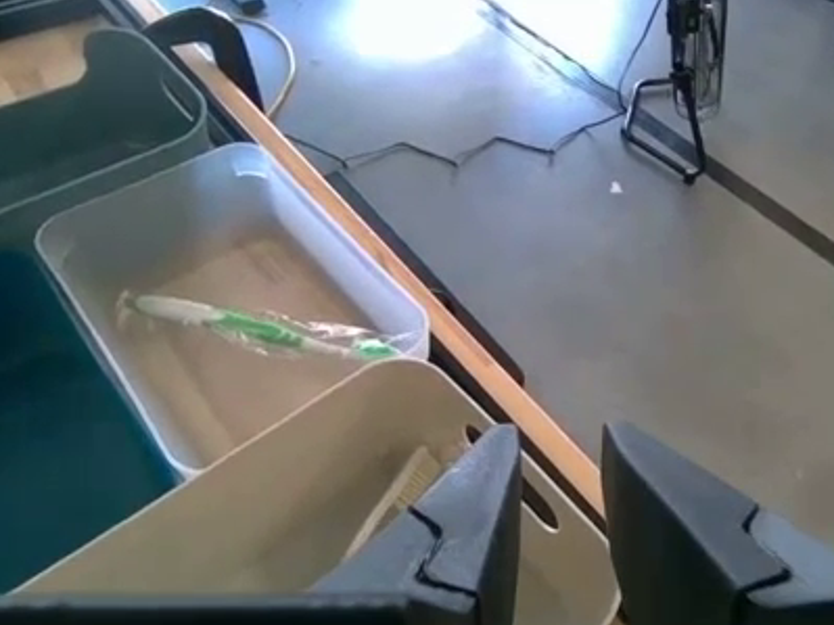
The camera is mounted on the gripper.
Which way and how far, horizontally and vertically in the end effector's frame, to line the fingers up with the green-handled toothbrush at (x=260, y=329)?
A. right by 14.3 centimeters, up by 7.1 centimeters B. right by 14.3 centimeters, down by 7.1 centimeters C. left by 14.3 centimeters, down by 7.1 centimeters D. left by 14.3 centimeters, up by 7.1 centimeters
C. left by 14.3 centimeters, down by 7.1 centimeters
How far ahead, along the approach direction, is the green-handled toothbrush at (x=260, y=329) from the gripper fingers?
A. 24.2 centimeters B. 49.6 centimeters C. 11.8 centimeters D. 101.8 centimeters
A. 24.2 centimeters
